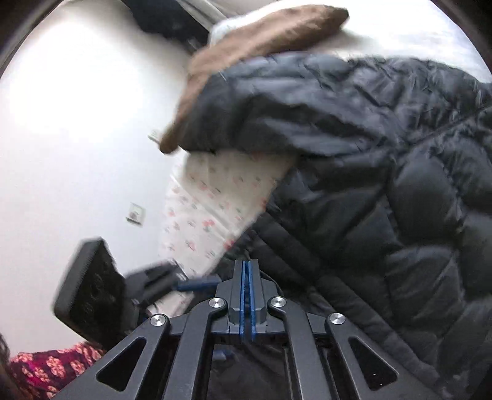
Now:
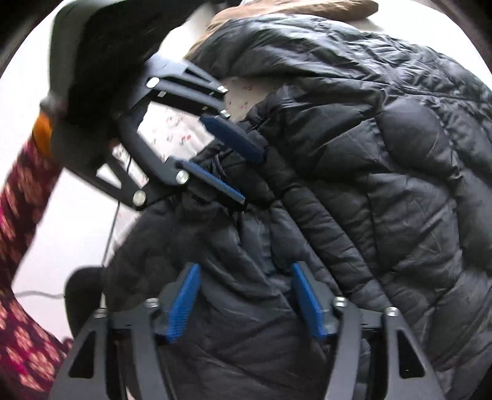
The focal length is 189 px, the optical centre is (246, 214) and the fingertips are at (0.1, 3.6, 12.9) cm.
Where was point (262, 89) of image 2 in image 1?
[270, 162]
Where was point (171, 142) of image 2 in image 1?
[195, 227]
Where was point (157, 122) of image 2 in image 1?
[171, 201]
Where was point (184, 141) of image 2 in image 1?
[208, 226]
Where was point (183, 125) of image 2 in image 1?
[201, 208]
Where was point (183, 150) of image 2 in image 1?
[210, 237]
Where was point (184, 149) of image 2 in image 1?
[211, 236]
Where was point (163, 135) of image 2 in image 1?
[183, 219]
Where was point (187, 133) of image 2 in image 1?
[208, 218]
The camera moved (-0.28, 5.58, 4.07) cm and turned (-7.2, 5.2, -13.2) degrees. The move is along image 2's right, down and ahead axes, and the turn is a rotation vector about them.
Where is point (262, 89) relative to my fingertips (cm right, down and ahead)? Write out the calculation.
Same point in image 1: (270, 162)
Lens distortion: too large to triangulate
Depth by eye ≈ 17.7 cm
Right of the camera ≈ 1.8 cm
Down from the camera ≈ -13.8 cm
Offset = (right, down, depth) - fingertips = (1.8, -13.8, 17.7) - (0.1, 3.6, 12.9) = (1.7, -17.4, 4.8) cm
Between the fingers? no
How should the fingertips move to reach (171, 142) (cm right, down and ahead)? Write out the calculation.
Same point in image 1: (195, 227)
Lens distortion: too large to triangulate
Depth by eye ≈ 21.7 cm
Right of the camera ≈ -9.6 cm
Down from the camera ≈ -9.2 cm
Offset = (right, down, depth) - fingertips = (-9.6, -9.2, 21.7) - (0.1, 3.6, 12.9) = (-9.7, -12.8, 8.8) cm
Between the fingers? no
